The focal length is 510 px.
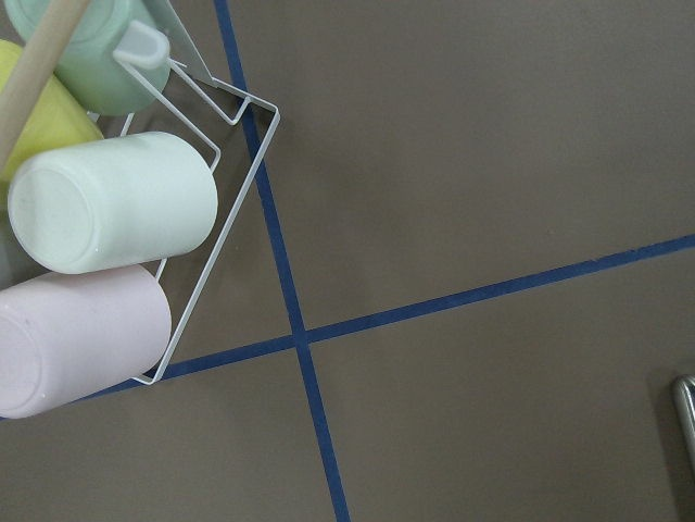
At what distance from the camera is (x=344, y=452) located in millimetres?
378

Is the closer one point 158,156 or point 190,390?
point 158,156

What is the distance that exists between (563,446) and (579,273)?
0.431ft

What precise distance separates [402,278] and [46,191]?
242 mm

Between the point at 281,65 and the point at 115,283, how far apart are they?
22.1 cm

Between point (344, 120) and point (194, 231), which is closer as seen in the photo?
point (194, 231)

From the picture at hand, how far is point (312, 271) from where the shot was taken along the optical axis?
1.268 feet

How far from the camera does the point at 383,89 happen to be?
39.6 centimetres

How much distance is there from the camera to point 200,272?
0.38m

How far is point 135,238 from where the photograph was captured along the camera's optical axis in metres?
0.25

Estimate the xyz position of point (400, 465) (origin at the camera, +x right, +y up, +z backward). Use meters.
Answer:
(0.039, -0.151, -0.378)

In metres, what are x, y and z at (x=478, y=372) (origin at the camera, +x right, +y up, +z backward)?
(0.099, -0.082, -0.383)

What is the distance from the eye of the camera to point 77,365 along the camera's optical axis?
0.23 m

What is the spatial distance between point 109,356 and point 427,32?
1.074 feet

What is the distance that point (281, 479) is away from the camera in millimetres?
376

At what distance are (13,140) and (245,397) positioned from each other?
23.1 cm

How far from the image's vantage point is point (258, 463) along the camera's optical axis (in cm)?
37.6

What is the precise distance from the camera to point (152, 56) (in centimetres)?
23.4

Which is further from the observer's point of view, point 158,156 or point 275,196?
point 275,196

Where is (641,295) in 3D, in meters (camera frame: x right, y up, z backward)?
(0.226, -0.024, -0.388)
